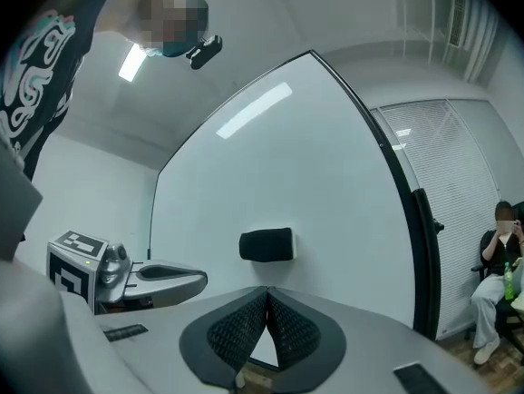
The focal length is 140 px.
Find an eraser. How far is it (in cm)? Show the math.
Position in the image: (267, 244)
Edges: (265, 229), (268, 261)
Apparent size = sqrt((268 - 265)^2 + (261 - 229)^2) = 32 px
Actual size: about 5.3 cm
Distance = focal length * actual size / apparent size = 140 * 5.3 / 32 = 23.2 cm
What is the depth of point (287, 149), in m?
0.269
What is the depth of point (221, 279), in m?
0.311
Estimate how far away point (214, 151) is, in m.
0.425
